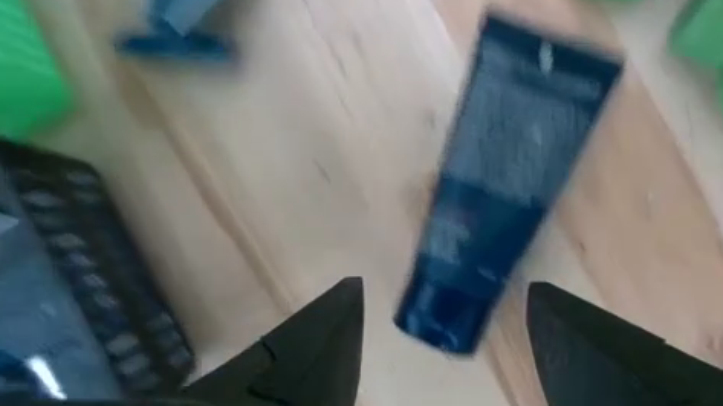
From the camera's point of view, is the dark flat packet at <503, 185> more than 10 centimeters away? (yes/no)
yes

What's the depth to the surface at <679, 226>?
I'd say 14.7 centimeters.

Is the surface at <329, 306> or is the surface at <492, 389> the farther one from the camera?
Probably the surface at <492, 389>.

Of the surface at <26, 127> and the surface at <78, 263>, which has the smaller depth?
The nearer one is the surface at <78, 263>.

Between the dark flat packet at <503, 185> and the surface at <26, 127>, what's the distance?
roughly 16.2 centimeters

Looking at this photo, what's the depth of the surface at <230, 312>?
Approximately 18.5 centimeters.

